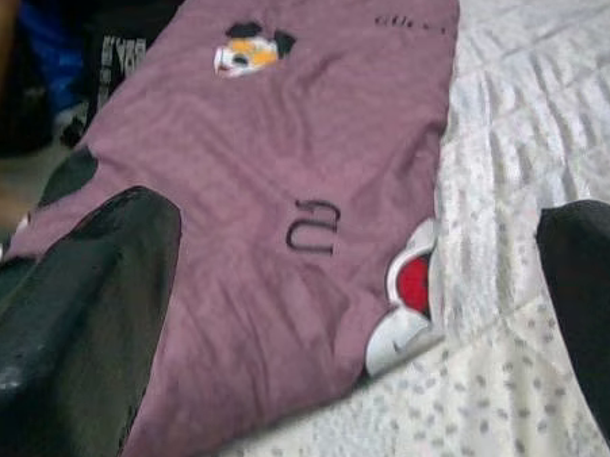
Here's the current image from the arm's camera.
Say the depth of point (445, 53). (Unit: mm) 674 millimetres
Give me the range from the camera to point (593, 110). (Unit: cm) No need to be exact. 59 centimetres
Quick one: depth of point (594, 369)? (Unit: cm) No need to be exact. 8 centimetres
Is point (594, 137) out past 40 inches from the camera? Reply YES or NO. NO
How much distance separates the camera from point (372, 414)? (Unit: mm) 374 millimetres
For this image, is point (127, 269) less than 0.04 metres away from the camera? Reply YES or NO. NO
